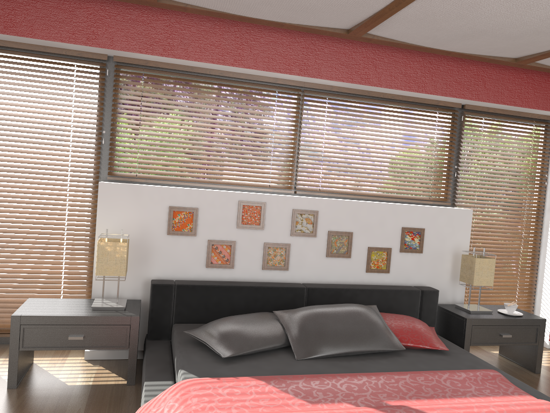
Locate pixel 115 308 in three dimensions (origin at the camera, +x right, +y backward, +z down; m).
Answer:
(-0.99, -2.96, 0.64)

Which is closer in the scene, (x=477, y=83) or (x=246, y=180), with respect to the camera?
(x=246, y=180)

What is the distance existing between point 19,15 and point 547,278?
15.6ft

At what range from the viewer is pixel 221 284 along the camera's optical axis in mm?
3253

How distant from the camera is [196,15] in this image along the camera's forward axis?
132 inches

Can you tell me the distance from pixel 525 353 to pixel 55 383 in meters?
3.39

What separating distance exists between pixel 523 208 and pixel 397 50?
1.92 m

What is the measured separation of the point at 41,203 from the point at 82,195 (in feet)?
0.91

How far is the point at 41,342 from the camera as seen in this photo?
8.99 feet

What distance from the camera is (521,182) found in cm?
434

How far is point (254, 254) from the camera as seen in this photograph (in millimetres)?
3471

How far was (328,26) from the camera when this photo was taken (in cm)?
327

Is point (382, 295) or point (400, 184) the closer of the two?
point (382, 295)

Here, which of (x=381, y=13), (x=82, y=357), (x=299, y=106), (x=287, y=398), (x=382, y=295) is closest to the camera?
(x=287, y=398)

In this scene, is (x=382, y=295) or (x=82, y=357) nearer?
(x=82, y=357)

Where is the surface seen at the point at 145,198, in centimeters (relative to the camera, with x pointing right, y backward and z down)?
(-89, -326, -6)

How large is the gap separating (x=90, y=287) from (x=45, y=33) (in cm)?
177

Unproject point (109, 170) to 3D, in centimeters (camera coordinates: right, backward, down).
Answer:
(-119, -344, -26)

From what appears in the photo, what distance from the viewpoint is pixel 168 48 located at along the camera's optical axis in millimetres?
3328

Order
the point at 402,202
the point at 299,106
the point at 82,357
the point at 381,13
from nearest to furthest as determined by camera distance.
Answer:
the point at 381,13
the point at 82,357
the point at 299,106
the point at 402,202

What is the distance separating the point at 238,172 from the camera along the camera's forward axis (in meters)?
3.75

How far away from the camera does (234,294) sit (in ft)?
10.7

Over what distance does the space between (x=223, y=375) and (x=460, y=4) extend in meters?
2.35
